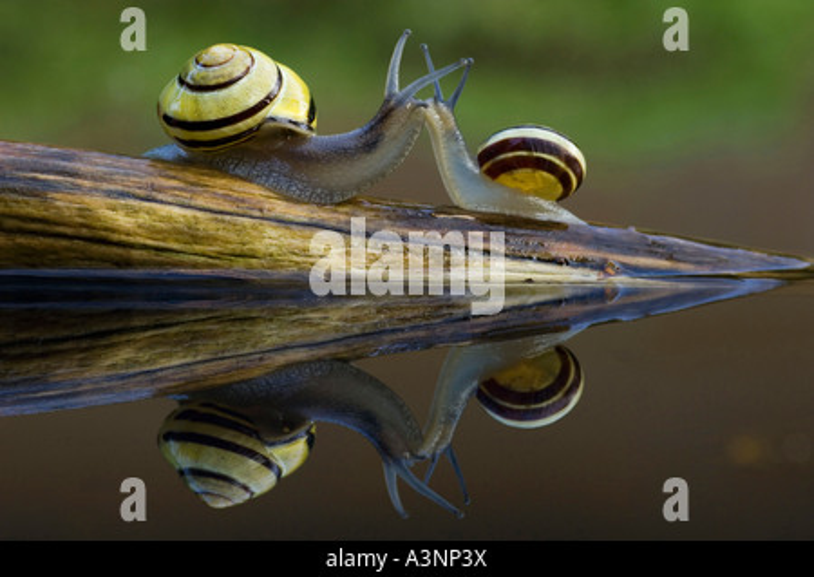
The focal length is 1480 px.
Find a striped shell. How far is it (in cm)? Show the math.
Location: (232, 98)
Endpoints: (158, 107), (310, 91)
Apparent size = √((310 − 158)² + (107 − 91)²) = 153 px
Actual size ≈ 2.1 cm
Depth = focal length × actual size ÷ apparent size = 1480 × 2.1 ÷ 153 = 20.3 cm
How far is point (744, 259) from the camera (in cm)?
24.2
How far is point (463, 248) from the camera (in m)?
0.22
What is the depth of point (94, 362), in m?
0.17
